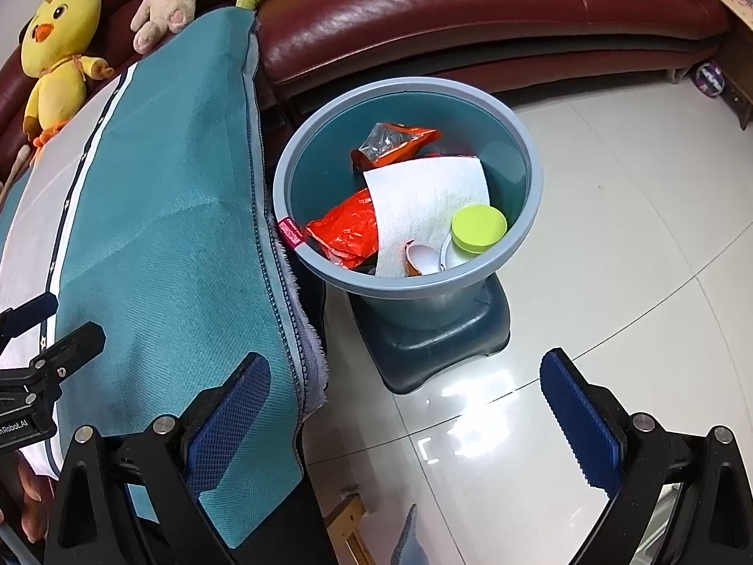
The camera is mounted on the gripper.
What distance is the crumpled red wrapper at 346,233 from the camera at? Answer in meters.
0.28 m.

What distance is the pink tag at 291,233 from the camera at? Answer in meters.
0.25 m.

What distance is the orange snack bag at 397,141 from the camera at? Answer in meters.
0.33 m.

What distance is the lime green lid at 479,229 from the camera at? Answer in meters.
0.31 m.

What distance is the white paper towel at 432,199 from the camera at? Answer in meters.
0.32 m.

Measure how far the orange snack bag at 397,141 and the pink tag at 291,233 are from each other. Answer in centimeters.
It's about 15 cm.

